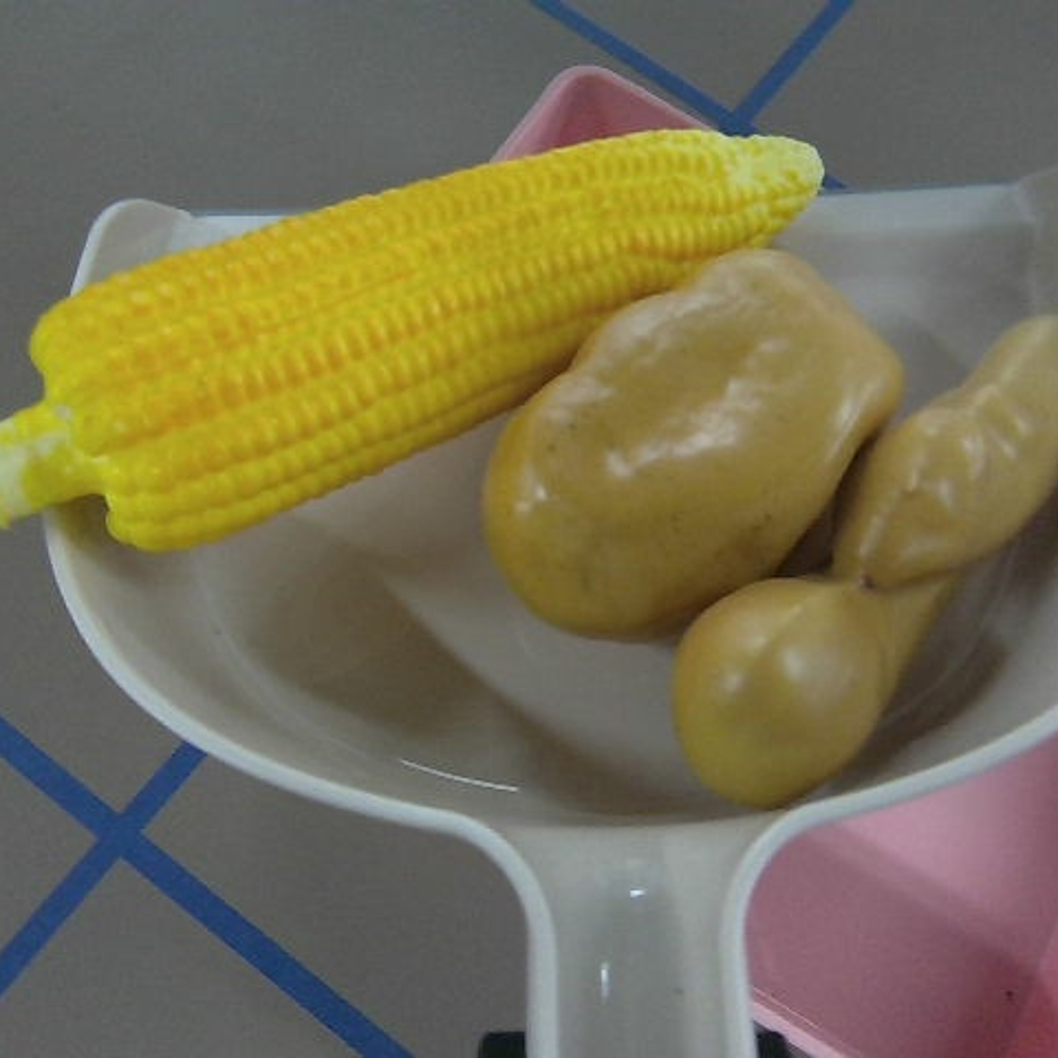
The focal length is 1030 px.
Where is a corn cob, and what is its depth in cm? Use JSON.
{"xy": [239, 375], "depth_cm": 17.4}
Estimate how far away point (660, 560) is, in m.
0.184
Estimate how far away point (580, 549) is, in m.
0.181
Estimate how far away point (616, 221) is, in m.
0.195
